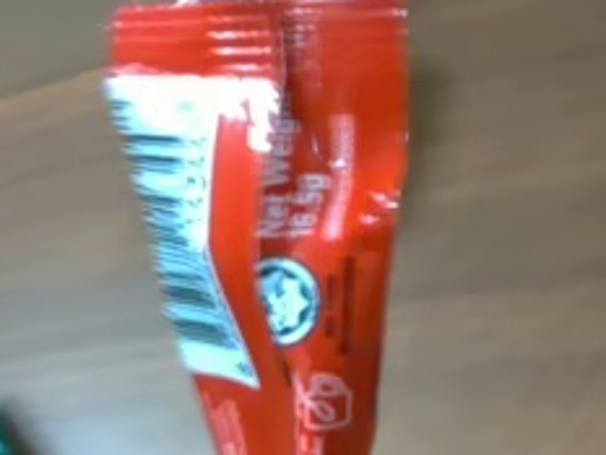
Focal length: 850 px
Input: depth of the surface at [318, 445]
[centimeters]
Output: Approximately 8.1cm.
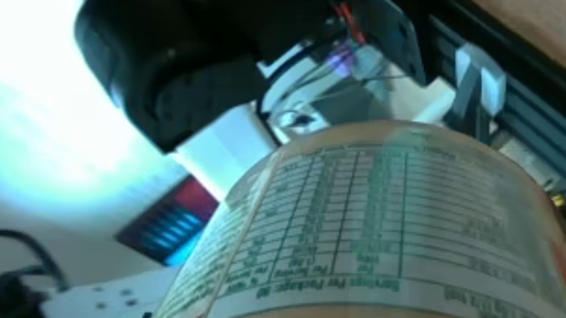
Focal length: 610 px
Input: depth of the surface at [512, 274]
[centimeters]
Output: Approximately 6.9cm.
